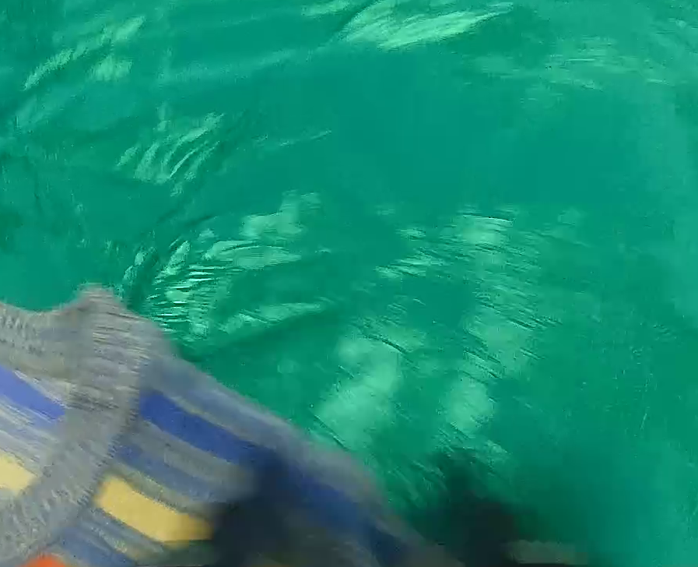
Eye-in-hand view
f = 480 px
(1) From the camera, how far is the surface at (156, 450)?
Solution: 0.10 m
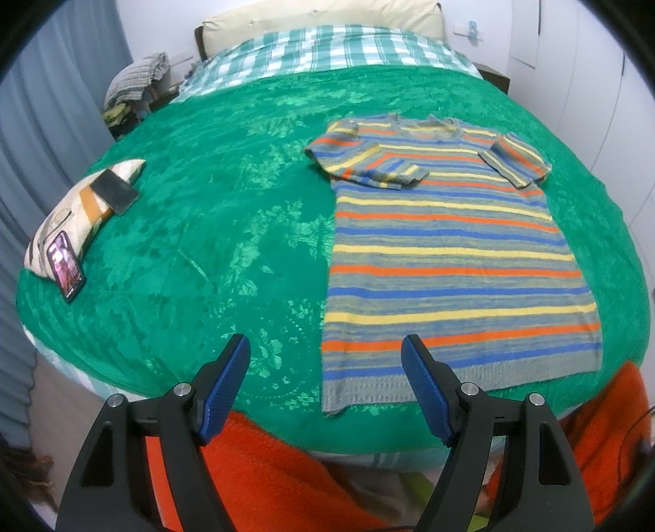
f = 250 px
(2) From the camera, how far is the surface at (238, 145)?
Solution: 0.45 m
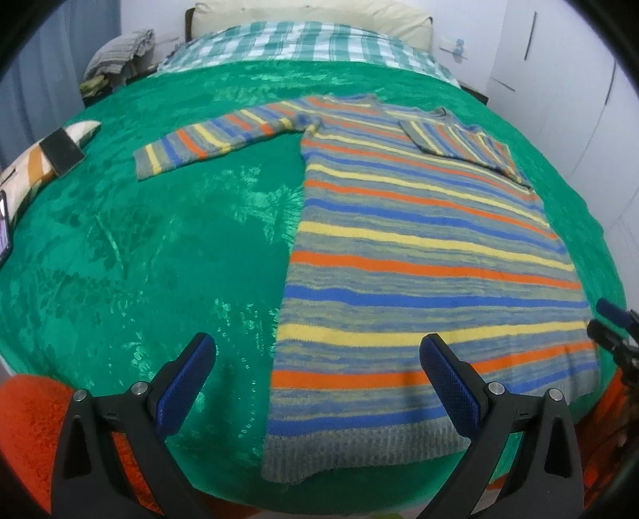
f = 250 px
(3) From the camera, how far is the surface at (479, 356)?
Solution: 0.13 m
